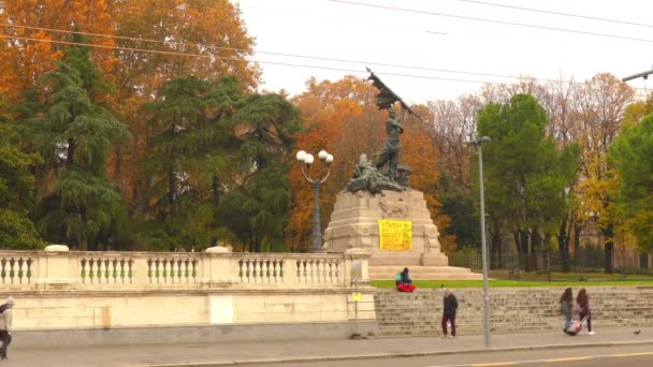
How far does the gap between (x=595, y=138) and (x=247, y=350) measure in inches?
1829

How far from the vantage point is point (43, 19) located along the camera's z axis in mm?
47219

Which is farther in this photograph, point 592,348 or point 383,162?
point 383,162

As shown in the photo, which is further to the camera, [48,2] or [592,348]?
[48,2]

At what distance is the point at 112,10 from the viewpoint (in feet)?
181

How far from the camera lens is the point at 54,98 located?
42531mm

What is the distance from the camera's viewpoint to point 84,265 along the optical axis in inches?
922

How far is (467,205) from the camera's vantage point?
61.5 metres

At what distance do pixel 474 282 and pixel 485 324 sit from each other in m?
12.8

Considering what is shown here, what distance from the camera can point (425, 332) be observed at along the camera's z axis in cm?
2930

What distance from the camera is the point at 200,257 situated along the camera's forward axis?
2481 centimetres

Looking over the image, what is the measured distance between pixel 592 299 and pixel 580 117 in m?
32.3

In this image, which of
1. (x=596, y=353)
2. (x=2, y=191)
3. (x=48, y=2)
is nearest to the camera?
(x=596, y=353)

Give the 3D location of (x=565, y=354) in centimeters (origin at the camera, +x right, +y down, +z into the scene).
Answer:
(598, 428, 2178)

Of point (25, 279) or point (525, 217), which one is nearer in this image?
point (25, 279)

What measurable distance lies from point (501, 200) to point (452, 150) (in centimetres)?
1260

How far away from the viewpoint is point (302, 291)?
1027 inches

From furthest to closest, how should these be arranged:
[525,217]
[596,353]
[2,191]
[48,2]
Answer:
[525,217], [48,2], [2,191], [596,353]

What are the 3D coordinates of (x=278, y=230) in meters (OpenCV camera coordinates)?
(-2.78, 2.72, 50.62)

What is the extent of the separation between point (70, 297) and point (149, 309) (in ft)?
7.14

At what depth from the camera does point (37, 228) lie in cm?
4231

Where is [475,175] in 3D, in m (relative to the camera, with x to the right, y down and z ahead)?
(10.04, -0.54, 58.75)

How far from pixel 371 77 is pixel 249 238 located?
15.7 meters
